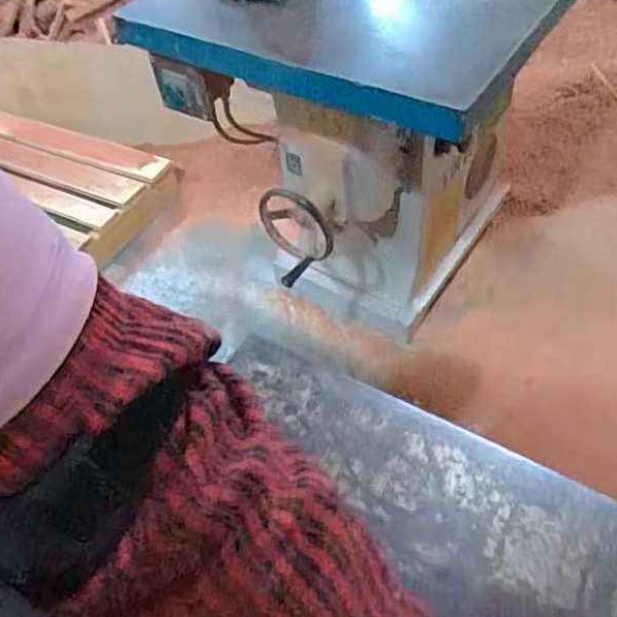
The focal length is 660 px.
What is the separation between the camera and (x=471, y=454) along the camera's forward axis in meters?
0.525

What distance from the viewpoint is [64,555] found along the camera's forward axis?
227mm

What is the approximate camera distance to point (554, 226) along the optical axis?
1.805 meters

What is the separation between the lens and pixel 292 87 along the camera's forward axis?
986 millimetres

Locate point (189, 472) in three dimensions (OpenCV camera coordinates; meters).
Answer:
(-0.040, 0.054, 0.226)

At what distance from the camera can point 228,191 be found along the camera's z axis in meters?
1.936

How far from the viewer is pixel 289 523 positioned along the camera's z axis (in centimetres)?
24.1

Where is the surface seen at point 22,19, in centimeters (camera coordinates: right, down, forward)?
(-106.5, -108.1, 234.9)

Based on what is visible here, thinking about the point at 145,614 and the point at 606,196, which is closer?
the point at 145,614

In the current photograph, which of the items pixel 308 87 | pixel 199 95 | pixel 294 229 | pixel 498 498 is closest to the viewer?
pixel 498 498

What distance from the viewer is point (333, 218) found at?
4.319 feet

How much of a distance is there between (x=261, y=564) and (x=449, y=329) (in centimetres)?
142.2

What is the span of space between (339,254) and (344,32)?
65.5 cm

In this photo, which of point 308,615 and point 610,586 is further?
point 610,586

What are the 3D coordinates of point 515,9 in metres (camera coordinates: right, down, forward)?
(0.314, -0.456, 0.977)

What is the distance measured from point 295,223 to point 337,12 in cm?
37.5

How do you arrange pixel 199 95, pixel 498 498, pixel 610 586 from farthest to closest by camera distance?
pixel 199 95 > pixel 498 498 > pixel 610 586

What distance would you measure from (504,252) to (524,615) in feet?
4.737

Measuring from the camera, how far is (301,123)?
3.839 feet

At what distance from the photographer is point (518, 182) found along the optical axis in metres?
1.844

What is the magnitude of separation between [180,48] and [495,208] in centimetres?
107.1

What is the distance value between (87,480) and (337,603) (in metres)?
0.099

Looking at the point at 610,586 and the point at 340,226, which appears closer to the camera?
the point at 610,586
